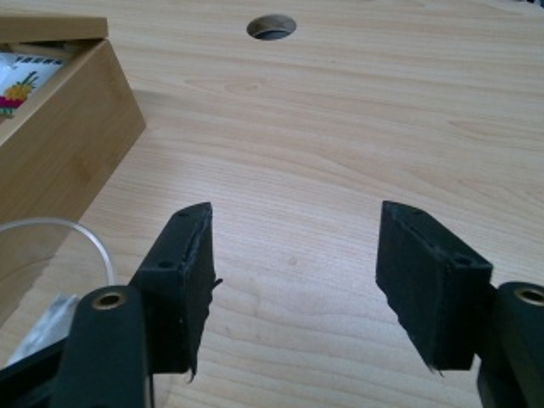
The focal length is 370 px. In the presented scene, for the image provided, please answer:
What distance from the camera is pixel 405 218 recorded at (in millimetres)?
90

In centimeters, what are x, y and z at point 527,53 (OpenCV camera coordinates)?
(21.5, -12.7, 31.3)

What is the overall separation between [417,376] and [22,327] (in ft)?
0.68

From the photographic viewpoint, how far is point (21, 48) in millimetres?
242

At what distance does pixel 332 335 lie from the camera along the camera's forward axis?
18.8 centimetres

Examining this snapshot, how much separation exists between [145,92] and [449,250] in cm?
30.3

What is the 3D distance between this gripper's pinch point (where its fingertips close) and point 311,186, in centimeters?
13.6

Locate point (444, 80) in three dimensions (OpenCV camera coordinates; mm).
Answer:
(139, -100, 300)

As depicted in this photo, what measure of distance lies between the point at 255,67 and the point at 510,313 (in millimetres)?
306

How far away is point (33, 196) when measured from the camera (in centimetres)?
20.3

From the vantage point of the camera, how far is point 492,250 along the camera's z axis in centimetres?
21.0

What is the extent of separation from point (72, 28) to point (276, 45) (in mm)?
189

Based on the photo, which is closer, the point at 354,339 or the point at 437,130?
the point at 354,339

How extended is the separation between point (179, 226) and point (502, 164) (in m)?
0.24

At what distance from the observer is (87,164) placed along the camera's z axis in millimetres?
239

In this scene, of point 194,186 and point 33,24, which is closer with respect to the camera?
point 33,24

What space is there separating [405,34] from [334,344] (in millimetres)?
291

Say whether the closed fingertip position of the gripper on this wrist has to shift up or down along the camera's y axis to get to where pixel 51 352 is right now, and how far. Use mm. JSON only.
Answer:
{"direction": "down", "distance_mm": 19}

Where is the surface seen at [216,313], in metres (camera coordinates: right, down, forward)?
(-0.030, 0.059, 0.199)

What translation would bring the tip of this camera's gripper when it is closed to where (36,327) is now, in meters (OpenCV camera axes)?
(-0.096, 0.041, 0.026)

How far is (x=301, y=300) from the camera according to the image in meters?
0.20

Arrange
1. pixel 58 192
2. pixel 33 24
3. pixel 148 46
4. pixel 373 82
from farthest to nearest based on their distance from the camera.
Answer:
pixel 148 46
pixel 373 82
pixel 58 192
pixel 33 24

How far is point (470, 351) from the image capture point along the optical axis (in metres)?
0.07

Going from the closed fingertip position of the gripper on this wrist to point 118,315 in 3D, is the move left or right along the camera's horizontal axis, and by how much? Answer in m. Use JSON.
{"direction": "left", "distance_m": 0.032}

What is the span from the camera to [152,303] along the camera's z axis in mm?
71

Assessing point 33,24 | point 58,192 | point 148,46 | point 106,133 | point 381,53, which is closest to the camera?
point 33,24

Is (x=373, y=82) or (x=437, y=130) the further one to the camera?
(x=373, y=82)
